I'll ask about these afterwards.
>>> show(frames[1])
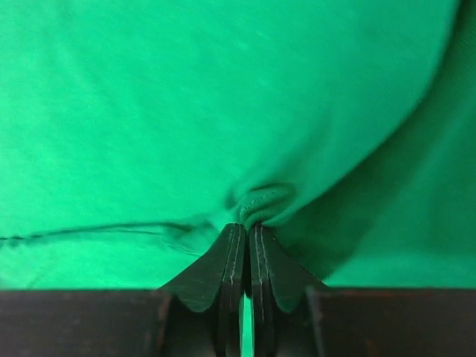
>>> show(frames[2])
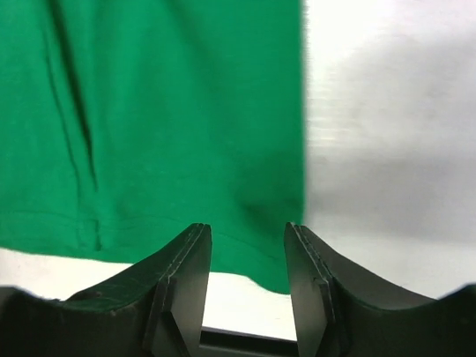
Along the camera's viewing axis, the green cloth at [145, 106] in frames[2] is 179 mm out.
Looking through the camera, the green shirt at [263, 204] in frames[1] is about 157 mm away.
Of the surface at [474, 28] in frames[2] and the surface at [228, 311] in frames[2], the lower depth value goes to the surface at [474, 28] in frames[2].
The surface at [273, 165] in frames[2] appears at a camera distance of 174 mm.
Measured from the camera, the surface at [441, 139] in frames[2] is 148 mm away.
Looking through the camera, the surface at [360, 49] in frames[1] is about 117 mm away.
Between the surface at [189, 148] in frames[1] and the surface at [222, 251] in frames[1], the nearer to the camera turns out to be the surface at [222, 251] in frames[1].
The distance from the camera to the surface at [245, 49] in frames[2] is 157 mm.
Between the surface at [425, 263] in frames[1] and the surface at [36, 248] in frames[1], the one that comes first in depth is the surface at [425, 263] in frames[1].
